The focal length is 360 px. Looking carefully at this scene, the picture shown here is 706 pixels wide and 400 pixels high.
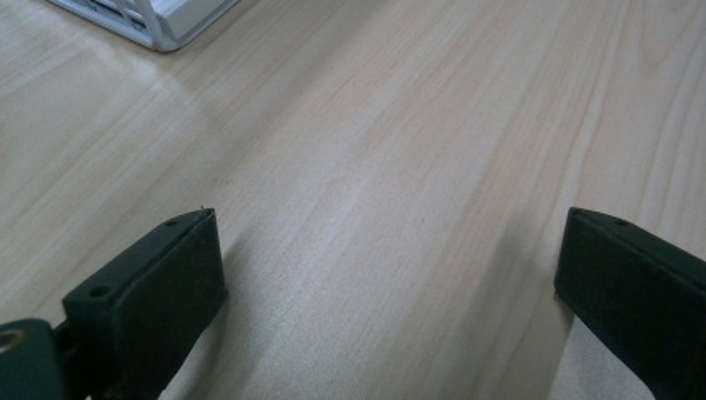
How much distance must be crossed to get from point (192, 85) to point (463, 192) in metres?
0.122

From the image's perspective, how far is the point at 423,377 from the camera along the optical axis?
104 mm

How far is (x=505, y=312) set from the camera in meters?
0.112

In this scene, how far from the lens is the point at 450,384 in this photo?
10.3cm

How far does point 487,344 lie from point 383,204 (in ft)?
0.182

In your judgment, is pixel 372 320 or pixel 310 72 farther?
pixel 310 72

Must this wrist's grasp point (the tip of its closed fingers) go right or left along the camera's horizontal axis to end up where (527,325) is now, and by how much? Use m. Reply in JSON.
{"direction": "right", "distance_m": 0.044}

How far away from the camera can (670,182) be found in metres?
0.133

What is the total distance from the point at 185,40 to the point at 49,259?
0.346 ft

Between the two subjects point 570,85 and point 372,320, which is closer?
point 372,320

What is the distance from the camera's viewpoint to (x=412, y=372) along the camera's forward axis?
10.5 cm

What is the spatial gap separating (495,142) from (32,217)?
0.566 feet

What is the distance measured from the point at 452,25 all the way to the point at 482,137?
64 millimetres

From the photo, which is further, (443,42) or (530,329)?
(443,42)

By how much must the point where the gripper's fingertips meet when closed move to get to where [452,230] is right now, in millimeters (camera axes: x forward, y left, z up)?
(11, -25, -3)

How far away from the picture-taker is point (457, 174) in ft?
0.443

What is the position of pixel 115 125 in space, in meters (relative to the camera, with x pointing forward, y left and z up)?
(0.146, 0.097, 0.030)

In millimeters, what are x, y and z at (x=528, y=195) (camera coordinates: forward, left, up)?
(131, -64, 2)

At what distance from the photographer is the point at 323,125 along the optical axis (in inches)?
5.72

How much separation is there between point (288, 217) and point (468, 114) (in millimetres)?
84

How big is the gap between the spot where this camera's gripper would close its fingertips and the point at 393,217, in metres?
0.015

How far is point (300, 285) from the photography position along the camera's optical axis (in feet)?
0.382

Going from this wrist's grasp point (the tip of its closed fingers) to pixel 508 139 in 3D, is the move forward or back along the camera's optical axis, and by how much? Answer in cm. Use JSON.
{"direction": "forward", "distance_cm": 2.9}

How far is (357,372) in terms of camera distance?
10.5cm

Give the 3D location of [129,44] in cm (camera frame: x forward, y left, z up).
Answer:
(16.7, 10.4, 7.3)
